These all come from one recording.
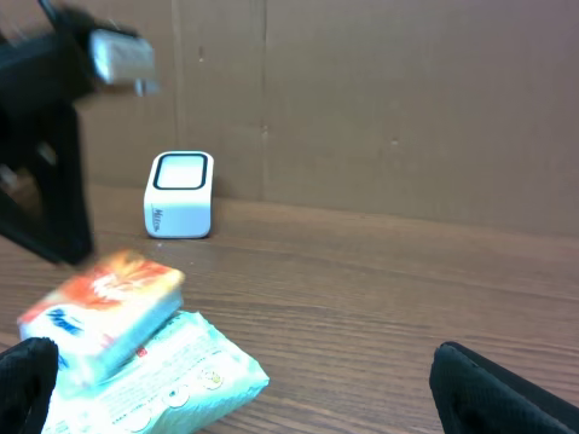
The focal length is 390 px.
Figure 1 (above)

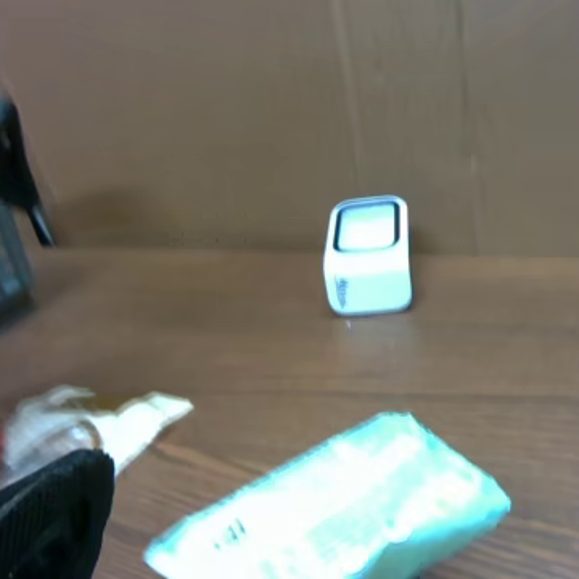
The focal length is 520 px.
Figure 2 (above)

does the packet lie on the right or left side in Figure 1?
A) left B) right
A) left
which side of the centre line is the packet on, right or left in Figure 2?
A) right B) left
A) right
